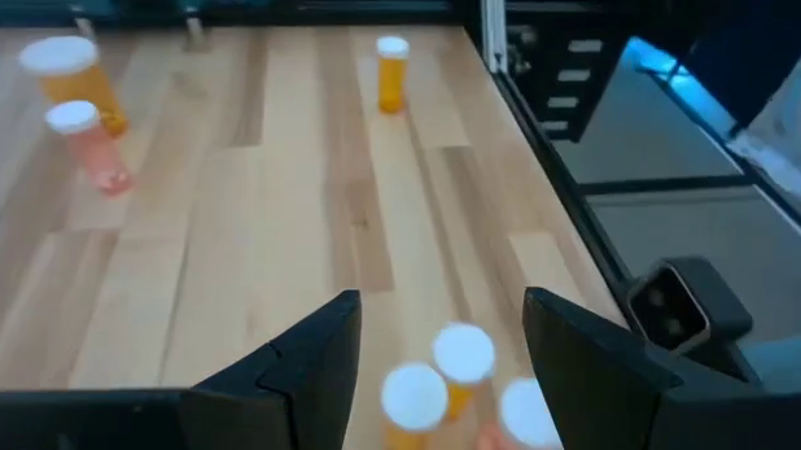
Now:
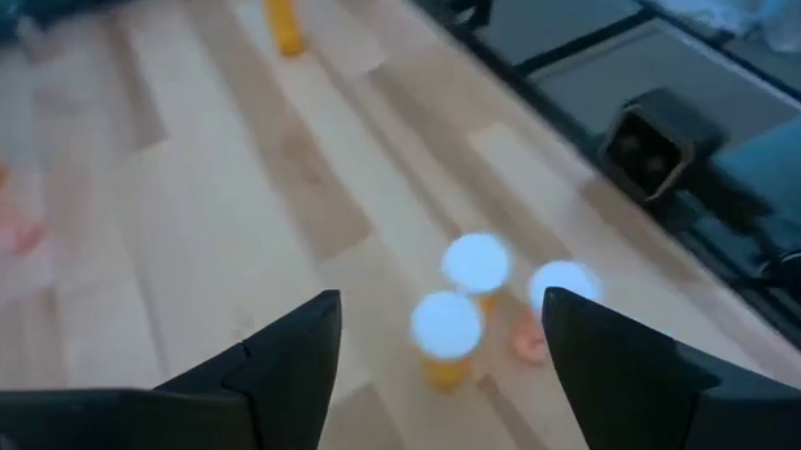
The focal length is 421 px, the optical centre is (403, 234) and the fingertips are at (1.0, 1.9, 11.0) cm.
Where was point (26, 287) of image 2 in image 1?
[99, 223]
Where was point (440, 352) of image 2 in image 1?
[398, 419]
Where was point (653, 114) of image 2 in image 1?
[685, 280]
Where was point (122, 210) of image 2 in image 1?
[198, 190]
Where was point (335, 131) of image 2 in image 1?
[396, 188]
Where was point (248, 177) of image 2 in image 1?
[308, 201]
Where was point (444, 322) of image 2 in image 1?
[411, 393]
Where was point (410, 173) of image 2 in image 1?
[446, 248]
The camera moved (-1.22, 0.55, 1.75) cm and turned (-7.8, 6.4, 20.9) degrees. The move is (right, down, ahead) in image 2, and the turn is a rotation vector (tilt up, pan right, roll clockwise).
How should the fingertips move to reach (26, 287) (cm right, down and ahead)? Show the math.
Same point in image 1: (99, 223)
Lens distortion: small
With the camera's turn undone = (99, 223) rotated by (7.8, -6.4, -20.9) degrees = (31, 291)
Shift in x = 31 - 26 = 5 px, too small to triangulate
Depth by eye ~ 24.3 cm
Right of the camera ~ -22.1 cm
Down from the camera ~ 3.1 cm
From the fingertips = (right, down, depth) - fingertips = (-22.1, 3.1, 24.3) - (1.0, 1.9, 11.0) = (-23.1, 1.2, 13.3) cm
Between the fingers? no
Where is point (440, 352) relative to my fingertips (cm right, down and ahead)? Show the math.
Same point in image 1: (398, 419)
Lens distortion: small
With the camera's turn undone = (398, 419) rotated by (7.8, -6.4, -20.9) degrees = (406, 354)
Shift in x = 406 - 440 = -34 px
Pixels from centre = 406 - 403 = 3 px
Depth = (focal length * move right - pixels from centre * move ahead) / shift = (421 * (-1.22) - 3 * 1.75) / (-34) = (-513.62 - 5.25) / (-34) = -518.87 / (-34) = 15.3 cm
Right of the camera = (x - centre x) * depth / focal length = (440 - 403) * 15.3 / 421 = 1.3 cm
Down from the camera = (y - centre y) * depth / focal length = (352 - 234) * 15.3 / 421 = 4.3 cm
From the fingertips = (right, down, depth) - fingertips = (1.3, 4.3, 15.3) - (1.0, 1.9, 11.0) = (0.3, 2.4, 4.3) cm
Between the fingers? no
